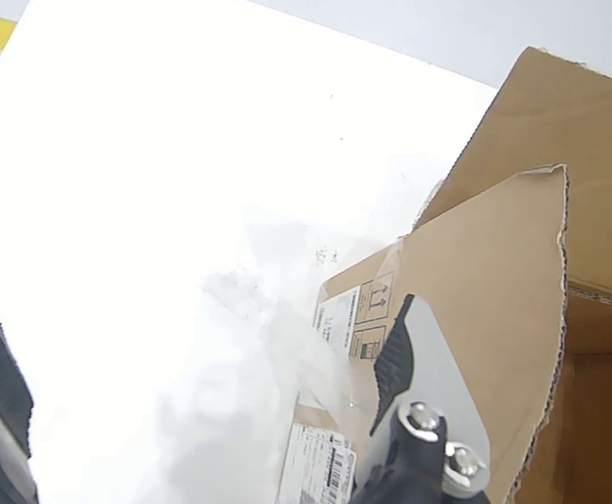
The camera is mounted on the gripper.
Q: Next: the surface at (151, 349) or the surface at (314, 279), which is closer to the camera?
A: The surface at (151, 349).
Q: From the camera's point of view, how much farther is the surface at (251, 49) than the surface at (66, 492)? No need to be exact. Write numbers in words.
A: One hundred seventy-nine millimetres.
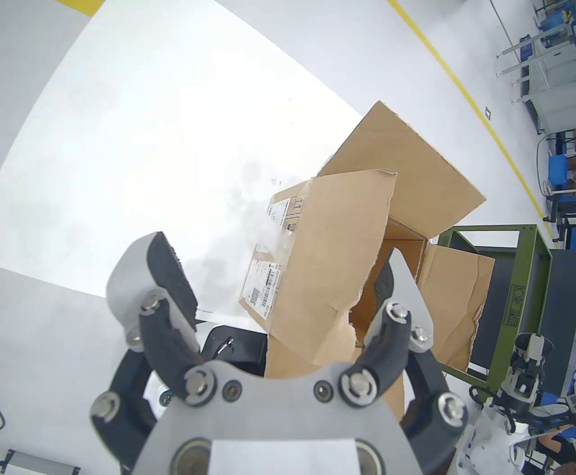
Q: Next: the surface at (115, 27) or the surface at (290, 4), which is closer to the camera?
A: The surface at (115, 27).
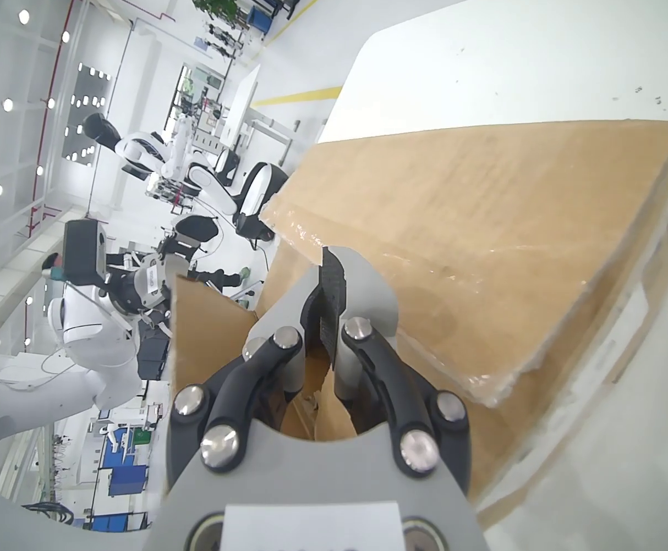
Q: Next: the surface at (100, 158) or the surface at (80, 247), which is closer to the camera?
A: The surface at (80, 247).
